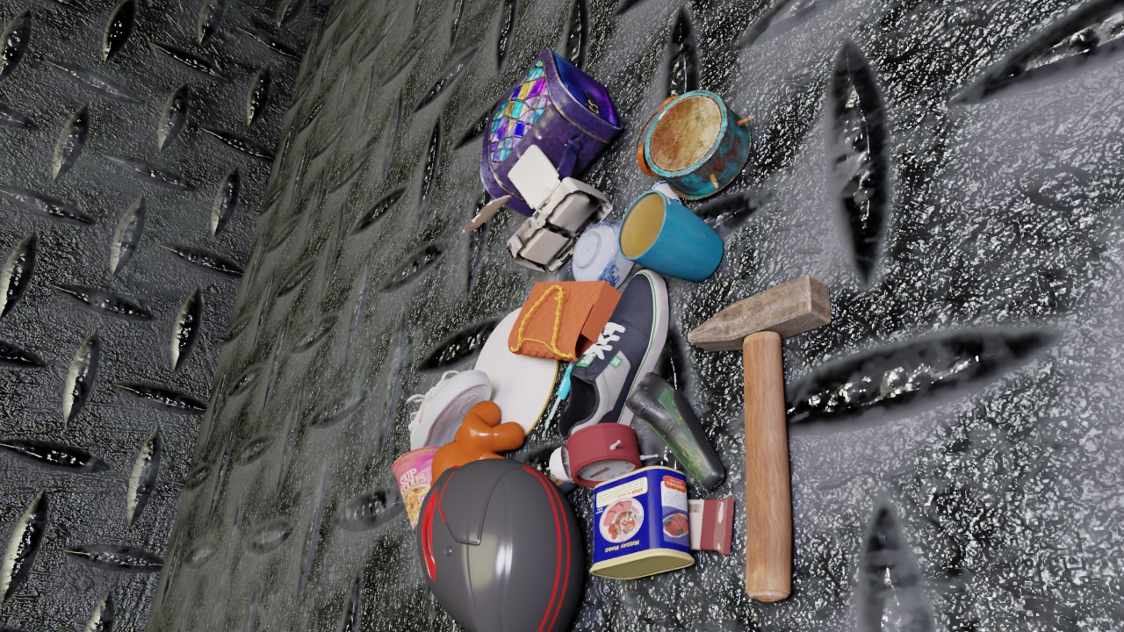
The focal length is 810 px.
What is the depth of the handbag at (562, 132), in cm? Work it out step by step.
Edges: (592, 77), (492, 198)
True size across the line of sight ≈ 24.0 cm
Apparent size = √((592 − 492)² + (198 − 77)²) = 157 px
Depth = focal length × true size ÷ apparent size = 810 × 24.0 ÷ 157 = 123.8 cm
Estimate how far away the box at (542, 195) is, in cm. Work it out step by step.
Edges: (581, 181), (517, 262)
True size across the line of sight ≈ 14.5 cm
Apparent size = √((581 − 517)² + (262 − 181)²) = 103 px
Depth = focal length × true size ÷ apparent size = 810 × 14.5 ÷ 103 = 114.0 cm
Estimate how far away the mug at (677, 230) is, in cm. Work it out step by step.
Edges: (624, 215), (719, 263)
True size across the line of sight ≈ 12.5 cm
Apparent size = √((719 − 624)² + (263 − 215)²) = 106 px
Depth = focal length × true size ÷ apparent size = 810 × 12.5 ÷ 106 = 95.5 cm
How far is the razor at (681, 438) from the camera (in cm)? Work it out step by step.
Edges: (639, 383), (724, 479)
True size across the line of sight ≈ 13.8 cm
Apparent size = √((724 − 639)² + (479 − 383)²) = 128 px
Depth = focal length × true size ÷ apparent size = 810 × 13.8 ÷ 128 = 87.3 cm
